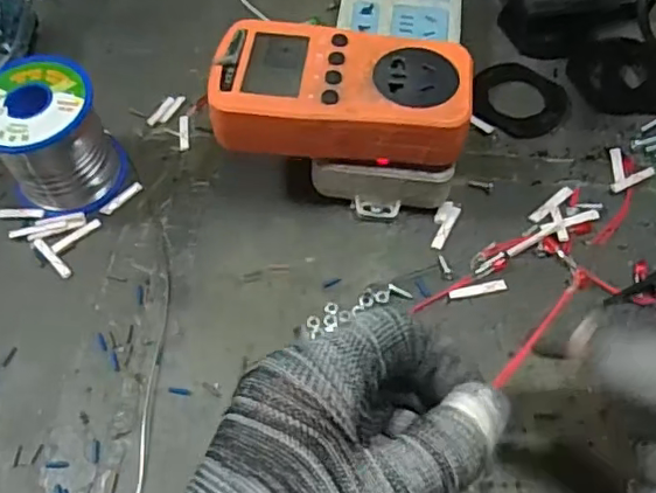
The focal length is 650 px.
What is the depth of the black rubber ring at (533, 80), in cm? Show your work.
Edge pixels: (473, 100), (568, 100)
True span ≈ 5.9 cm
Span in the image = 568 − 473 = 95 px
Depth = focal length × true span / span in the image = 650 × 5.9 / 95 = 40.4 cm
